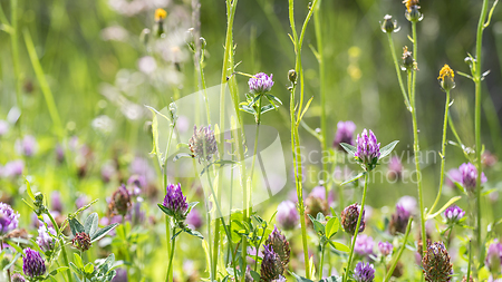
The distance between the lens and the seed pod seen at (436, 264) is 48.0 cm.
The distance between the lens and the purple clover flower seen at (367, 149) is 45.7 cm.
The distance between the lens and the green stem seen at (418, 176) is 49.9 cm.
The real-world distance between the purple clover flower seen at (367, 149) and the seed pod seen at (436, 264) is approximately 8.8 cm.
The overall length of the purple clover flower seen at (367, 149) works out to 2.4 cm.
